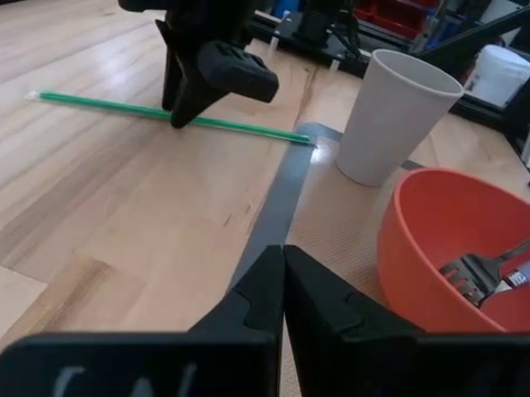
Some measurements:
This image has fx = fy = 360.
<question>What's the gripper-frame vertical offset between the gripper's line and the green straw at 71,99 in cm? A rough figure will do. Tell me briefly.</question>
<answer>Around 3 cm up, I think.</answer>
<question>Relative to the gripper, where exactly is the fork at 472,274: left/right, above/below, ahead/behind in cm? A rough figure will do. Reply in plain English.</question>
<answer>14 cm right, 7 cm down and 11 cm forward, relative to the hand.</answer>
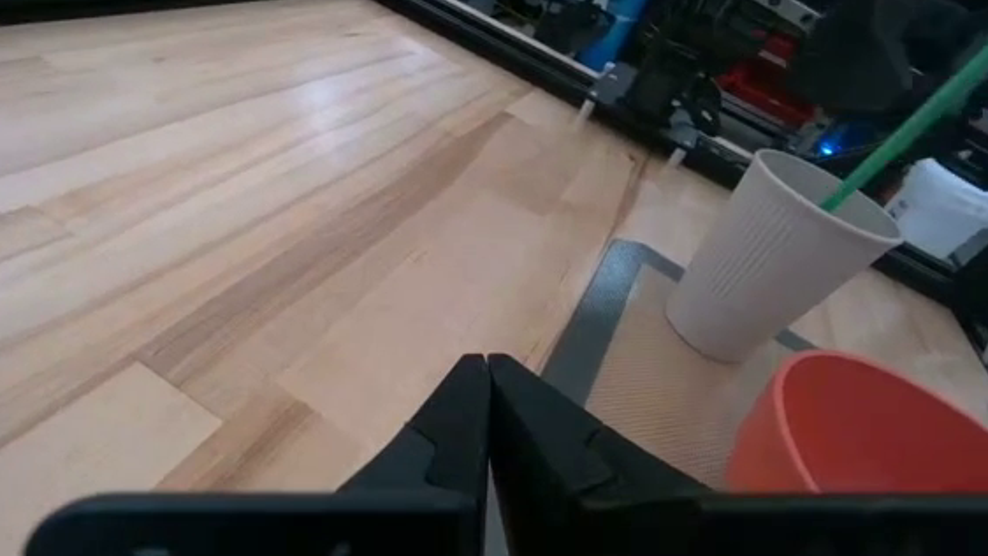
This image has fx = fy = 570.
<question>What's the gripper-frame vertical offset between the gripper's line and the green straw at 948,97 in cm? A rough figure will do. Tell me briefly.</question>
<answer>Around 5 cm up, I think.</answer>
